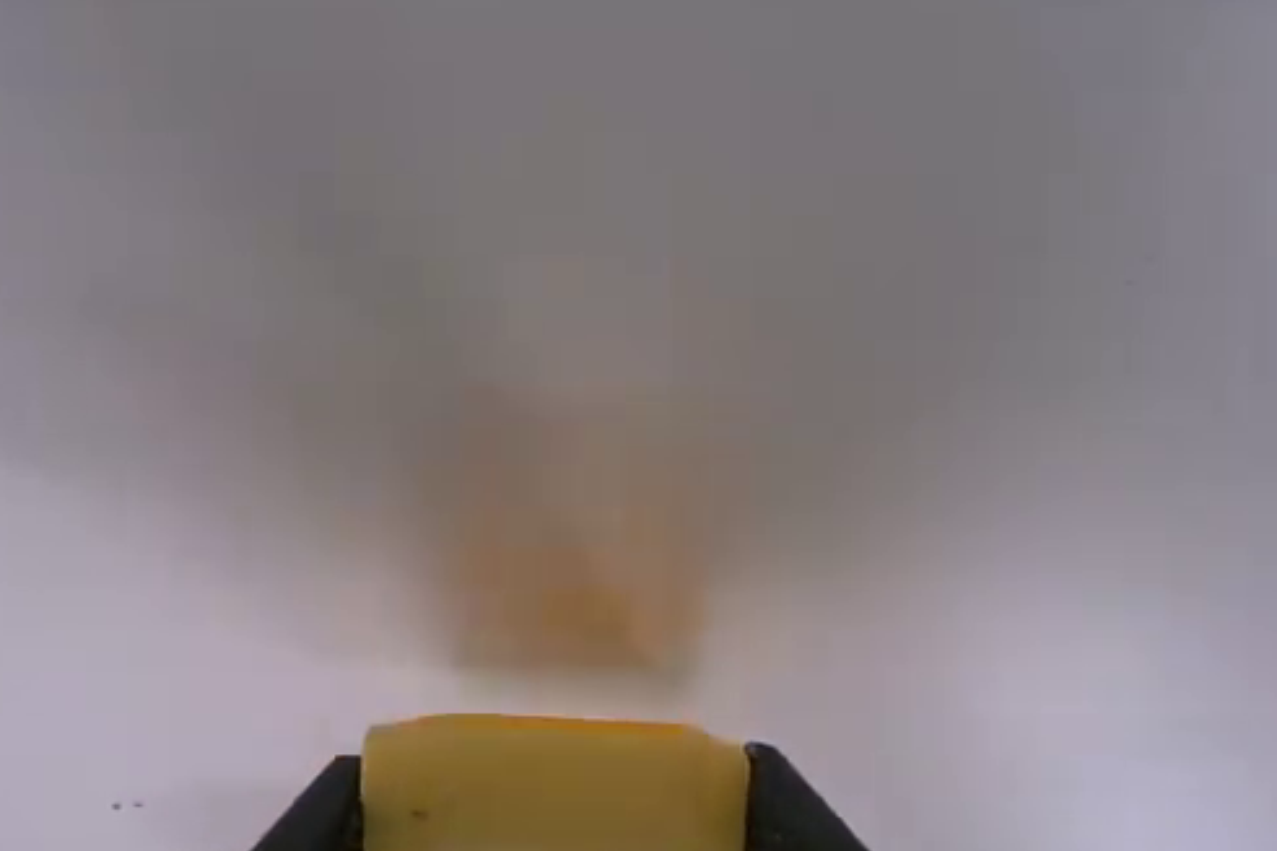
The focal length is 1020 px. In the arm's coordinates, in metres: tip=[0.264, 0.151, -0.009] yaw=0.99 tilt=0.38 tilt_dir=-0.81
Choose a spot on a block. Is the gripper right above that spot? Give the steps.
Block: pixel (556, 841)
Spot straight below the gripper: (553, 807)
Error right in the image ≈ 0.001 m
Error up in the image ≈ 0.013 m (as if seen from straight overhead; perspective puts the point's pixel below the landing spot)
Image right, in the arm's axes = (cos(yaw), sin(yaw)) = (cos(0.99), sin(0.99)) = (0.549, 0.836)
Image up, in the arm's axes = (-sin(yaw), cos(yaw)) = (-0.836, 0.549)
Move = error right * image right + error up * image up = 0.001 * (0.549, 0.836) + 0.013 * (-0.836, 0.549) = (-0.010, 0.008) m
Goal = tip + move = (0.264, 0.151) + (-0.010, 0.008) = (0.254, 0.159) m
Length of the move = sqrt((-0.010)^2 + 0.008^2) = 0.013 m
Lined up (within 0.02 m)? 0.013 < 0.02, so yes
